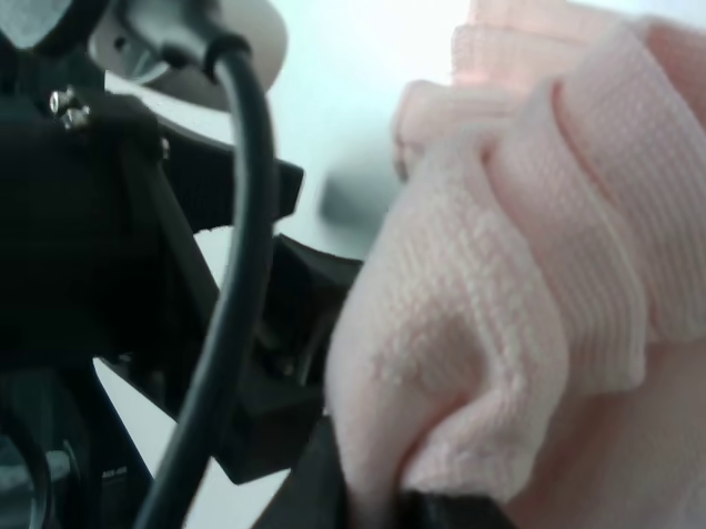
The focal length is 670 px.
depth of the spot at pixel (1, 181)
6.1 inches.
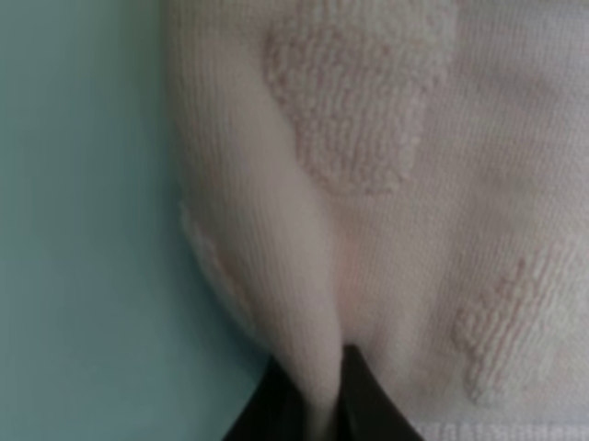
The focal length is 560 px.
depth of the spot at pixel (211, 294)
4.3 inches.
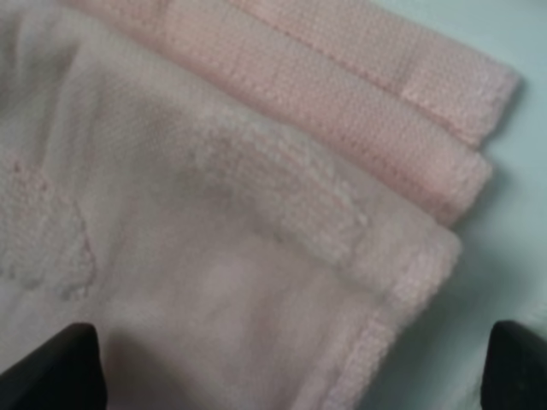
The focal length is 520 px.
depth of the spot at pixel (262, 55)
3.9 inches.
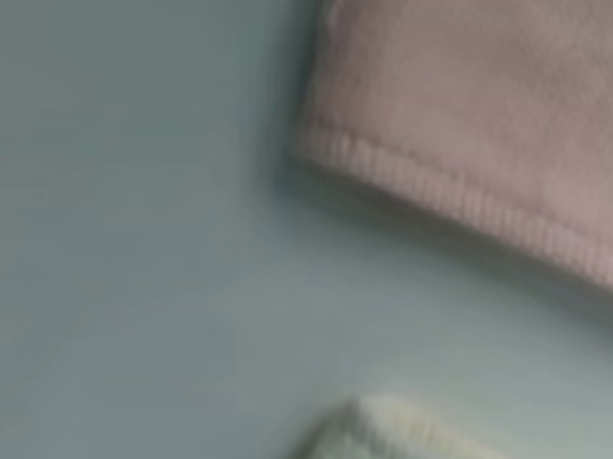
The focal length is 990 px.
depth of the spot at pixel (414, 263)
6.7 inches.
